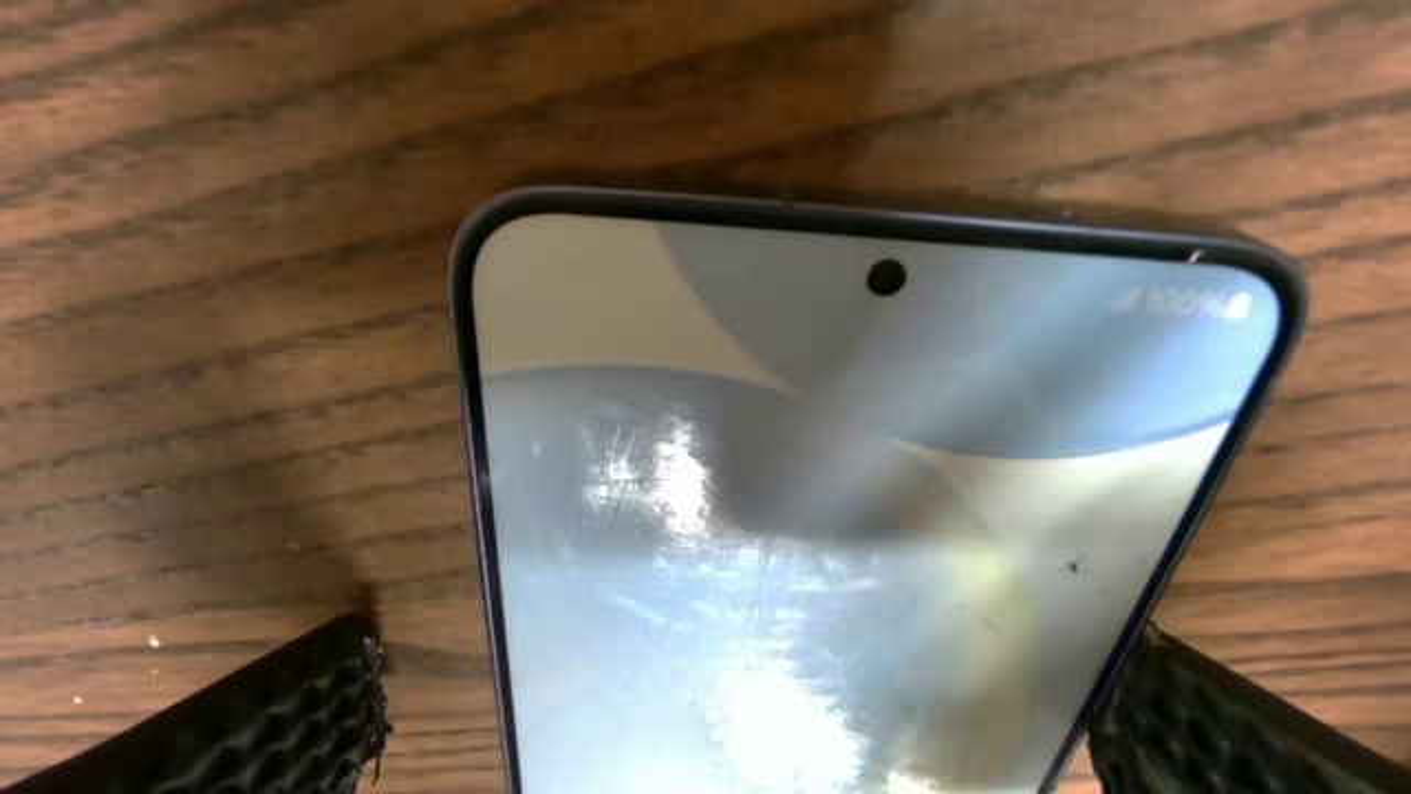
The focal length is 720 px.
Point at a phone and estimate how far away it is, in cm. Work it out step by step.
Location: (854, 428)
Edges: (472, 490), (1213, 490)
Size in pixels = 1213 − 472 = 741 px
Actual size ≈ 8.3 cm
Depth = focal length × actual size / size in pixels = 720 × 8.3 / 741 = 8.1 cm
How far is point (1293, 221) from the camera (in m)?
0.067
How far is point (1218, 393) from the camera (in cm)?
7.3
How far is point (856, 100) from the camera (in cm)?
6.2
